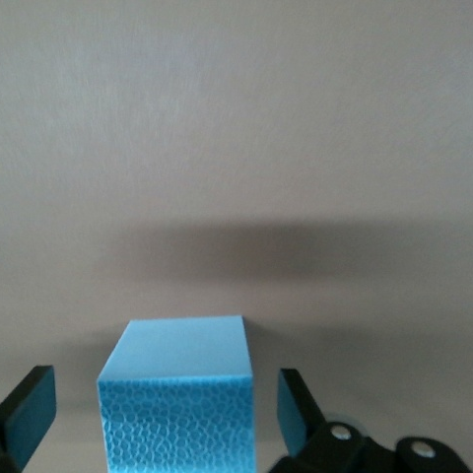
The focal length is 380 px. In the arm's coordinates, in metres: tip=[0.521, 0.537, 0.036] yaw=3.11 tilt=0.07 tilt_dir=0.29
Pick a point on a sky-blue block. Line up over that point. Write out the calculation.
Sky-blue block: at (174, 381)
Spot straight below the gripper: (170, 376)
Gap right in the picture ≈ 0.005 m
Gap up in the picture ≈ 0.011 m
Picture right, in the arm's axes = (cos(yaw), sin(yaw)) = (cos(3.11), sin(3.11)) = (-1.000, 0.032)
Picture up, in the arm's axes = (-sin(yaw), cos(yaw)) = (-0.032, -1.000)
Move = gap right × picture right + gap up × picture up = 0.005 × (-1.000, 0.032) + 0.011 × (-0.032, -1.000) = (-0.005, -0.011) m
Target = tip + move = (0.521, 0.537) + (-0.005, -0.011) = (0.516, 0.526) m
Length of the move = √((-0.005)² + (-0.011)²) = 0.012 m
Lined up already (within 0.02 m)? 0.012 < 0.02, so yes
